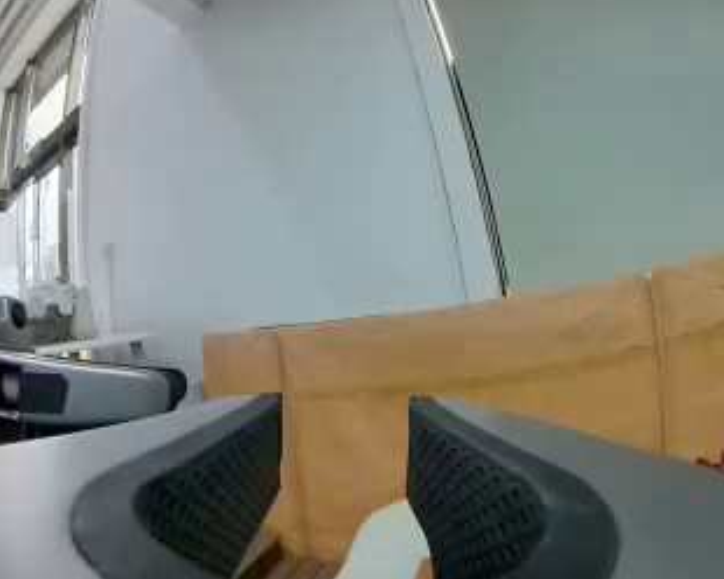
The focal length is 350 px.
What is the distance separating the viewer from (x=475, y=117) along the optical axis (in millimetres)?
1163

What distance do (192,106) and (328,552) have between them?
6.784 ft

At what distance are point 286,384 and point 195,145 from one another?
1170mm

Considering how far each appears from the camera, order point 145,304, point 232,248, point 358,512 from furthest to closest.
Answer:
point 145,304 > point 232,248 > point 358,512

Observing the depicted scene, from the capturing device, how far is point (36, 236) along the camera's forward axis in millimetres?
2930

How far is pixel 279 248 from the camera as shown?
4.414 feet

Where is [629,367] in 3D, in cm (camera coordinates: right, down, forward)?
(75.3, 24.3, 87.4)

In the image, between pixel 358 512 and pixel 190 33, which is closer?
pixel 358 512

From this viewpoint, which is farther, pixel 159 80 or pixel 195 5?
pixel 159 80

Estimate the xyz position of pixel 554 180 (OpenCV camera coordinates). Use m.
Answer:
(0.666, -0.356, 1.087)

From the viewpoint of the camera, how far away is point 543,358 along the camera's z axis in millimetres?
966

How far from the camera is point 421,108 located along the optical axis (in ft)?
3.573

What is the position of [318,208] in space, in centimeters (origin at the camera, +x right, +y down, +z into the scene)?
(-16.0, -29.5, 126.6)

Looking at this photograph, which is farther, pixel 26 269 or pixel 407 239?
pixel 26 269

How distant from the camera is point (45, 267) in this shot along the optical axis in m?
2.800

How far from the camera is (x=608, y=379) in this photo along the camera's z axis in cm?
89.9

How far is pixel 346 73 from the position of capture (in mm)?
1176

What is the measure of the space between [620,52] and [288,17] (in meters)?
1.359

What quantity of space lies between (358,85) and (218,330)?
1.178m

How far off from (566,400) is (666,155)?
879 mm

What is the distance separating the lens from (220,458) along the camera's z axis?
84 millimetres

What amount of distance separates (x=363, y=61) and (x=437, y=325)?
0.987 m

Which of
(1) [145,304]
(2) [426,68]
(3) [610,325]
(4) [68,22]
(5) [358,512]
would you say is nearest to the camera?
(3) [610,325]
